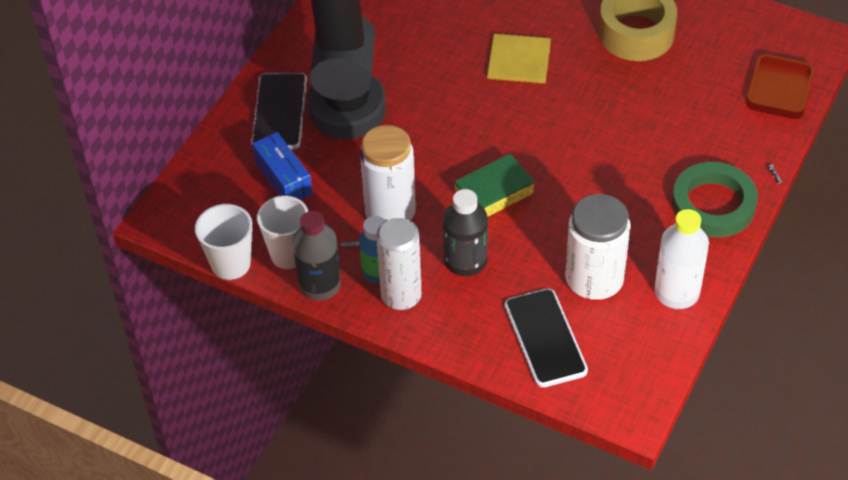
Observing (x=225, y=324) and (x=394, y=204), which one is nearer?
(x=394, y=204)

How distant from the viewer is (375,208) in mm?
2232

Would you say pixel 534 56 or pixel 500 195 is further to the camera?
pixel 534 56

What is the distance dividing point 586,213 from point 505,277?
0.550 feet

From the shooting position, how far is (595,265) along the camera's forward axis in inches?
83.48

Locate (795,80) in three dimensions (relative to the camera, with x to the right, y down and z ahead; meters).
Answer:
(0.537, -0.230, 2.411)

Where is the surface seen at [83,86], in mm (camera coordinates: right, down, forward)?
(-422, -190, 2069)

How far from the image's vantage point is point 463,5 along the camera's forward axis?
2.527 metres

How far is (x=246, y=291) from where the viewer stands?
7.262 ft

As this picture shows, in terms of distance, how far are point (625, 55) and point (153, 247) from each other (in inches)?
29.20

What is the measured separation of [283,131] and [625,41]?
51.3cm

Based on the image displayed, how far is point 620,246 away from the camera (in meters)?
2.104

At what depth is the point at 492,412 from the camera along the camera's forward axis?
124.14 inches

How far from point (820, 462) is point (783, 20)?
956mm

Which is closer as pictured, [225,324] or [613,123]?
[613,123]

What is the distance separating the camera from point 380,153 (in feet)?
7.085

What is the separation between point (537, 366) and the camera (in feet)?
6.930
